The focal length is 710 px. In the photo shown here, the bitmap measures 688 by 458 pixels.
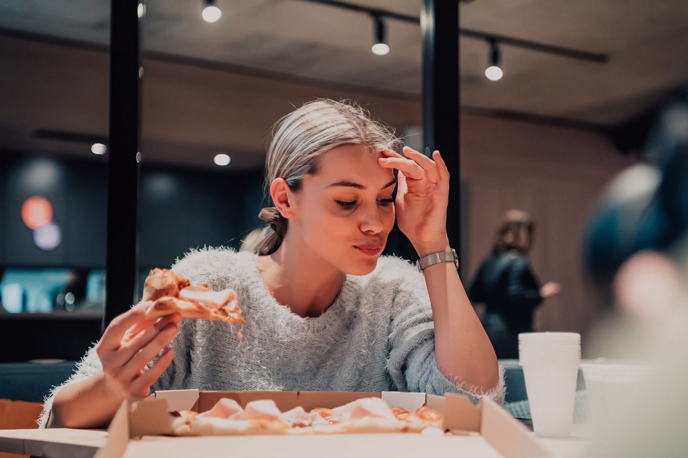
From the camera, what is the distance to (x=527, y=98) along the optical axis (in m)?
6.53

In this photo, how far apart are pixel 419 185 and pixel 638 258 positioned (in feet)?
8.45

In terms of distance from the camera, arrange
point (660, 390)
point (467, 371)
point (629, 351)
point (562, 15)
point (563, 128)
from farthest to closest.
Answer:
point (563, 128) → point (629, 351) → point (562, 15) → point (467, 371) → point (660, 390)

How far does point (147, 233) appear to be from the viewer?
18.9ft

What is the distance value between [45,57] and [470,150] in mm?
3742

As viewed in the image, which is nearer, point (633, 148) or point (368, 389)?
point (368, 389)

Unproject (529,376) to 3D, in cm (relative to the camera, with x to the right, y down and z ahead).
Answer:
(27, 22, 103)

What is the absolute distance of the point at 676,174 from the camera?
263 centimetres

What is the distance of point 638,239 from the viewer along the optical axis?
3.58 m

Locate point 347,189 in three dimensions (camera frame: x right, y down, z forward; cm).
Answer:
(1, -7, 132)

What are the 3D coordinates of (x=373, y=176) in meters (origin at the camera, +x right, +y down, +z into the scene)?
(0.06, -0.10, 1.33)

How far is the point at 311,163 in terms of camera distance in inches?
54.1

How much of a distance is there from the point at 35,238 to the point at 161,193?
103 cm

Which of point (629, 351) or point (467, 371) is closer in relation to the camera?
point (467, 371)

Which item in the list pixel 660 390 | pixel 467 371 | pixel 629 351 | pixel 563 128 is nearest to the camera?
pixel 660 390

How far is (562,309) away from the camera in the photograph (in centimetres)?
704

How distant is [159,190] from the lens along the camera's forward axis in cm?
587

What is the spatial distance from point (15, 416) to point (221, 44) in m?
3.97

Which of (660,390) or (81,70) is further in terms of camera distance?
(81,70)

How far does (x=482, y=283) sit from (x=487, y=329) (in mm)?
345

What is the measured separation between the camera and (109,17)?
1.92 m

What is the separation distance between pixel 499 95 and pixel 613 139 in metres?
1.72

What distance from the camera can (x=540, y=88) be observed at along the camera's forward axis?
6.31 meters
